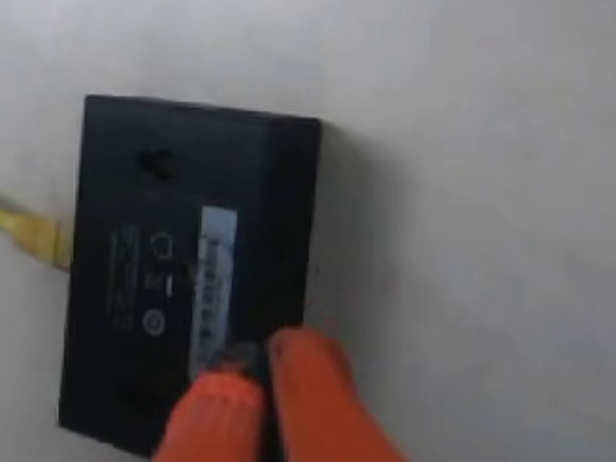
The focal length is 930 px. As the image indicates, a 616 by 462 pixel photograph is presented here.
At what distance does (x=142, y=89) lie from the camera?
233mm

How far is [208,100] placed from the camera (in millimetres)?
224

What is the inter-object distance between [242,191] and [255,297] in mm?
22

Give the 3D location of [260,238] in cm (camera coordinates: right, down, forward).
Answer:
(-1.0, 0.2, 19.0)

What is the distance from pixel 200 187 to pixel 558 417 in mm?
85

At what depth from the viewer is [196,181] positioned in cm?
19.3

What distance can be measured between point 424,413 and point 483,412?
13 millimetres

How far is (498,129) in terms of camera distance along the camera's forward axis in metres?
0.191

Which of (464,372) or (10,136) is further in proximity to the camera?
(10,136)

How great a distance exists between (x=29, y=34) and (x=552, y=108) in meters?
0.144

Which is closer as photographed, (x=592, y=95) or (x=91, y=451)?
(x=592, y=95)

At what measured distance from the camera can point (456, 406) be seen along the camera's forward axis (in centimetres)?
20.0

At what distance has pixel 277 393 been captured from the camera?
101mm

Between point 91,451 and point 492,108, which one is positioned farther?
point 91,451

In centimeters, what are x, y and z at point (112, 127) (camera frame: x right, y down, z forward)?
(-4.4, -2.3, 20.5)

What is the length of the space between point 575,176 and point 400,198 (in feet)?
0.121

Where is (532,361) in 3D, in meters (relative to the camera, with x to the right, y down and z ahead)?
(0.045, 0.026, 0.192)

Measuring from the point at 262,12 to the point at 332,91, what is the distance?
1.05 inches

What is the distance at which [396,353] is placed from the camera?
20.5 cm

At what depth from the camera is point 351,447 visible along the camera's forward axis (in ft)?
0.294

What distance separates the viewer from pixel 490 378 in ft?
0.643
